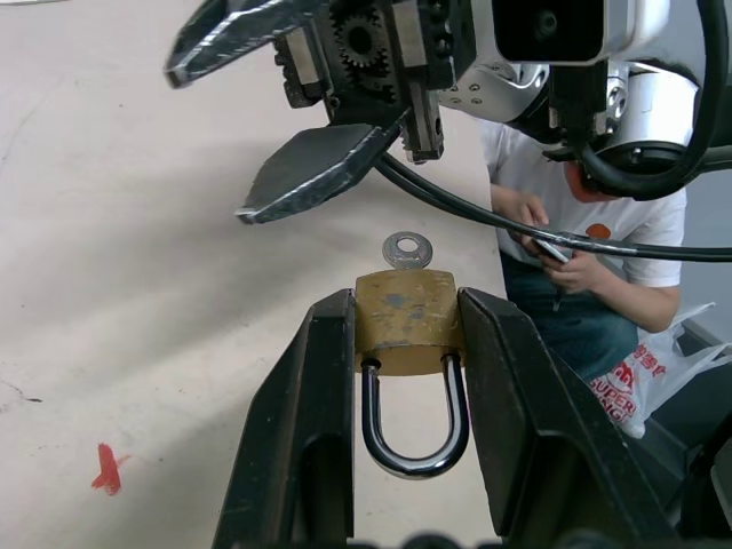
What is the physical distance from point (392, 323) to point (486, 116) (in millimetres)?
201

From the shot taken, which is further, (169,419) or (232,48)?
(169,419)

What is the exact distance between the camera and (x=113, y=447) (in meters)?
0.145

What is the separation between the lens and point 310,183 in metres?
0.107

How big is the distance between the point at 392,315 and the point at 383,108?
0.261ft

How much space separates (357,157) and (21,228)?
0.159 m

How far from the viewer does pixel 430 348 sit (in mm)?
94

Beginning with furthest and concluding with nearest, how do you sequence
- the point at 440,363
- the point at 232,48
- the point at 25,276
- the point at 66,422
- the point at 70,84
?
the point at 70,84, the point at 25,276, the point at 66,422, the point at 440,363, the point at 232,48

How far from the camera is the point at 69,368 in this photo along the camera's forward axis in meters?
0.157

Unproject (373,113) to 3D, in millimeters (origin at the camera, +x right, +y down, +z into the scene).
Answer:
(2, -52, 145)

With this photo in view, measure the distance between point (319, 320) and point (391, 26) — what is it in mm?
93

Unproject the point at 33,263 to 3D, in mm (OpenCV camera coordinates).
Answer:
(-134, -5, 180)

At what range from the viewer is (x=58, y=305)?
17.2 centimetres

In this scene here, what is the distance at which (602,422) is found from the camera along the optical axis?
65 millimetres

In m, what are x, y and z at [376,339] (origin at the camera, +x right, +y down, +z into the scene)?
(0.002, 0.013, 0.095)

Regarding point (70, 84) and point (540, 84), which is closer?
point (540, 84)

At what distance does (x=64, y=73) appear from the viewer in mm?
283

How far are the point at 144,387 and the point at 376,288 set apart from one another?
11.0 centimetres

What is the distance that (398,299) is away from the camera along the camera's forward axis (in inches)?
3.92

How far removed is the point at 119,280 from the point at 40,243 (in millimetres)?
36

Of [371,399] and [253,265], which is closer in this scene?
[371,399]

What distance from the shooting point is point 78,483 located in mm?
134

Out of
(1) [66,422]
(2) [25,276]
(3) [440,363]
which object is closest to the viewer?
(3) [440,363]
